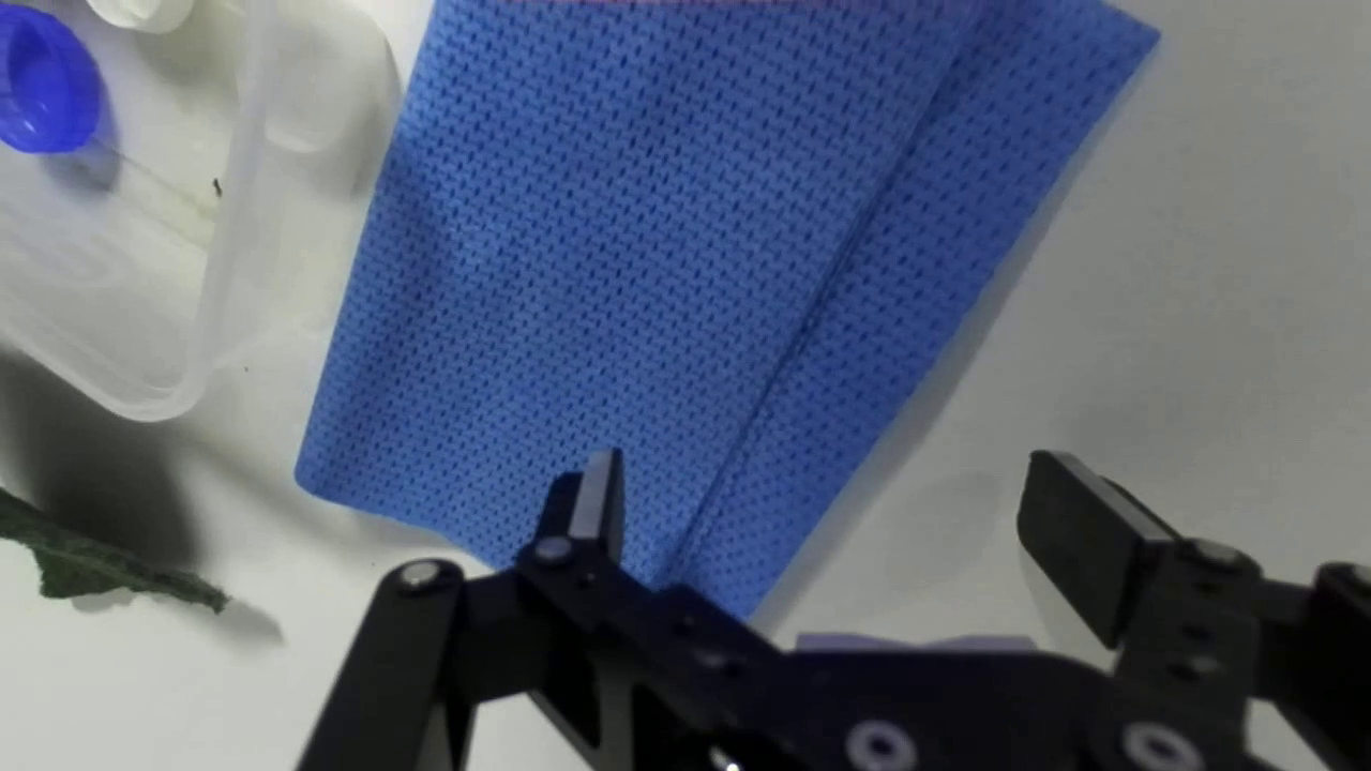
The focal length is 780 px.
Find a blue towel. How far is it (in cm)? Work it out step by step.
Pixel: (687, 269)
Edge pixels: (387, 154), (956, 332)
Span in the image = √((956 - 387)² + (332 - 154)²) = 596 px
Physical span ≈ 14.0 cm
Distance = focal length · physical span / span in the image = 780 · 14.0 / 596 = 18.3 cm
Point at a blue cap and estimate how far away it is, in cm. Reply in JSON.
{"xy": [48, 87], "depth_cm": 22.8}
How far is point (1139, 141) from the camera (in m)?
0.154
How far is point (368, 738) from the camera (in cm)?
7.9
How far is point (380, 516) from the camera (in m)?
0.230
